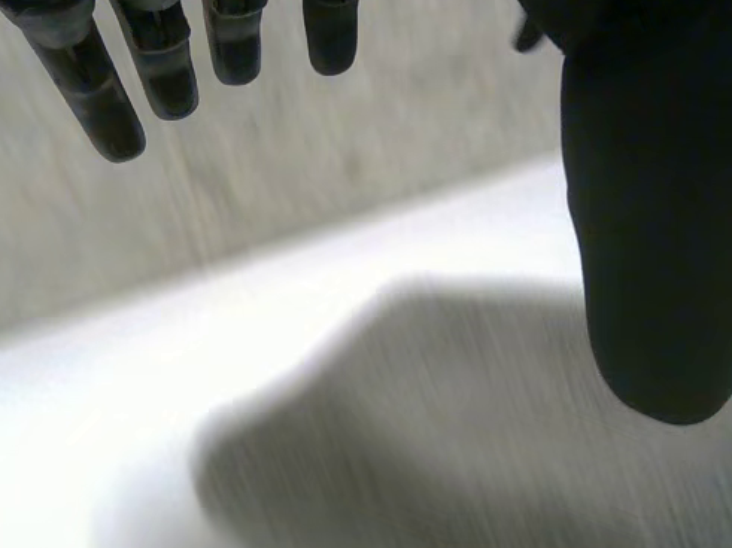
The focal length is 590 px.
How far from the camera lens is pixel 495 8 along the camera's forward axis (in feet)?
2.660

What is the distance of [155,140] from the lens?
2.073 ft

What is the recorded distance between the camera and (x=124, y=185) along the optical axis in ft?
2.048

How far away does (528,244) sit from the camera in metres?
0.607

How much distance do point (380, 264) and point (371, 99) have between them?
25.4cm

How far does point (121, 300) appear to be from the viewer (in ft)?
2.085

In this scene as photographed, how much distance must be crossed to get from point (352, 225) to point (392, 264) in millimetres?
164

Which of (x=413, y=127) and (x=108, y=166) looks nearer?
(x=108, y=166)

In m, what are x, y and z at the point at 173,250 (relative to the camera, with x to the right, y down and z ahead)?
(-0.219, -0.026, 0.661)

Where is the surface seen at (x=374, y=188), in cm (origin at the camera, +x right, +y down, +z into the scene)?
(1.1, -11.2, 77.1)

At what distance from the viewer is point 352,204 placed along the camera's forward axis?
760 mm

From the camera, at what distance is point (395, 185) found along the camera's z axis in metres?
0.786

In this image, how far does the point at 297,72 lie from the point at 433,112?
19.8 centimetres

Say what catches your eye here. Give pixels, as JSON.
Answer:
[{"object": "towel", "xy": [516, 489]}]

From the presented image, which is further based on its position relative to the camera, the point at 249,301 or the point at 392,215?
the point at 392,215

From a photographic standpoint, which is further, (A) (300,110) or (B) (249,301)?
(A) (300,110)

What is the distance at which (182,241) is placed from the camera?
0.664 m

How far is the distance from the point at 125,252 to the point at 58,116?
15.1 cm
